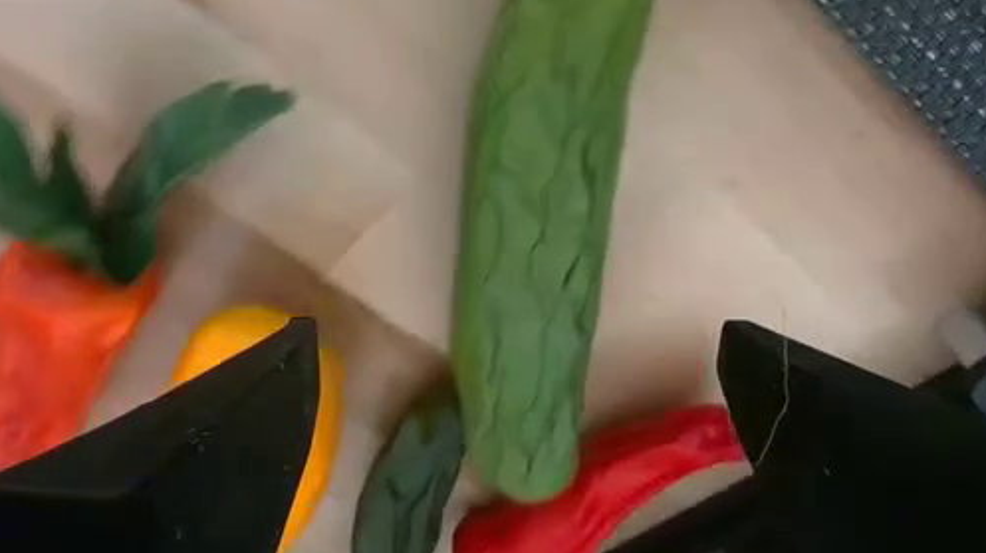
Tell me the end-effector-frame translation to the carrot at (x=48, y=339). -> 4 inches left, 1 inch down and 2 inches forward.
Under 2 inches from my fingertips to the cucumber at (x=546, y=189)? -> Yes.
